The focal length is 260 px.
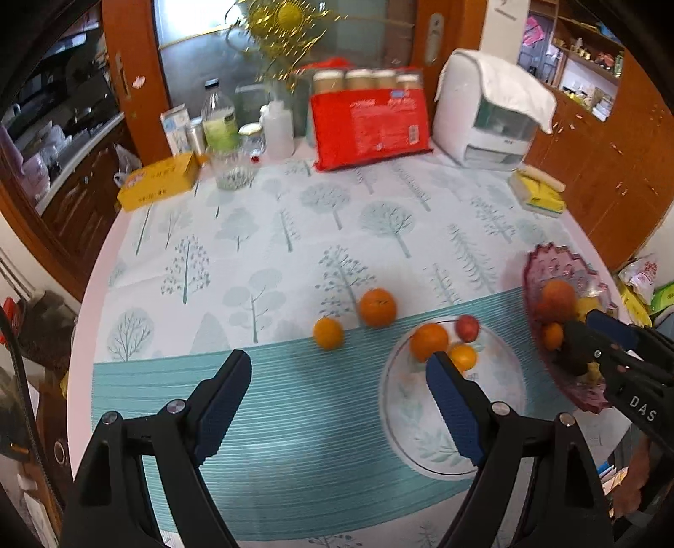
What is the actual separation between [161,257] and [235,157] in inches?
8.58

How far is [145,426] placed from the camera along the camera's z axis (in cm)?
5.8

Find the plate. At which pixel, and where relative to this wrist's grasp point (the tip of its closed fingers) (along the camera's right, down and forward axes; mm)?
(421,446), offset (92, 138, 100)

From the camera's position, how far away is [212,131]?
424 mm

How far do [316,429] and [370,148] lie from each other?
48.3cm

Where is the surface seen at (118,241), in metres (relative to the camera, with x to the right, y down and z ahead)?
(-0.433, -0.089, 0.378)

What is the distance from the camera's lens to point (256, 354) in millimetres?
283

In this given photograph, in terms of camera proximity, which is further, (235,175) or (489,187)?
(489,187)

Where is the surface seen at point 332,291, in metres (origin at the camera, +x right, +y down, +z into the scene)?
(-0.004, 0.007, 0.333)

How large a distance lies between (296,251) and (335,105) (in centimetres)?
27.9

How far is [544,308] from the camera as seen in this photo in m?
0.27

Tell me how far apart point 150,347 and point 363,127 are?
1.675 feet

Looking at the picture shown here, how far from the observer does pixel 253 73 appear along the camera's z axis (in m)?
0.43

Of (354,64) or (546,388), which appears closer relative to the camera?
(546,388)

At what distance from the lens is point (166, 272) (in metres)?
0.34

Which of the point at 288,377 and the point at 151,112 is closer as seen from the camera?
the point at 288,377

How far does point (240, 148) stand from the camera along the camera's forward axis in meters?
0.40

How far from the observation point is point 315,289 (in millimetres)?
333
